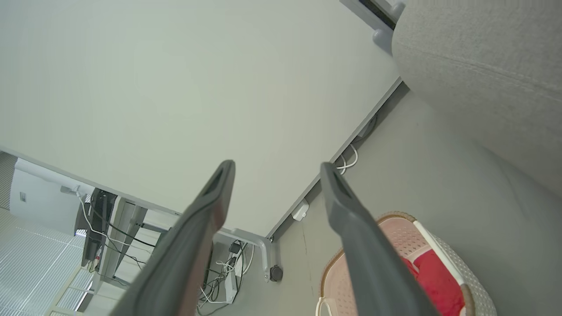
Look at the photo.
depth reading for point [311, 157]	0.829m
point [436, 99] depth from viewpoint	0.311m
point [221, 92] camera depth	0.674m
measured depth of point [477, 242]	0.406m
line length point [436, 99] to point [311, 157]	0.537m
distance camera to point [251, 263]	1.253m
